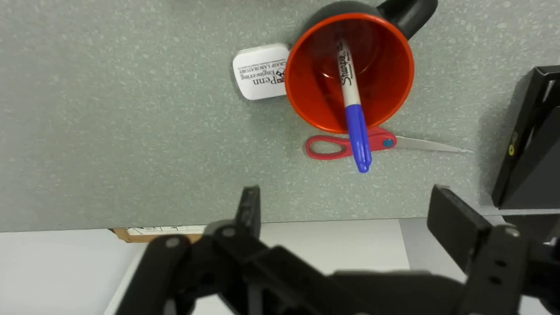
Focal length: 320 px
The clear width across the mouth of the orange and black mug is 8.2 cm.
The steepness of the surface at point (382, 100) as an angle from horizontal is 83°.
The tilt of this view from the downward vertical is 37°.
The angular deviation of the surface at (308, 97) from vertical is 5°.
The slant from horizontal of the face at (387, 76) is 81°.
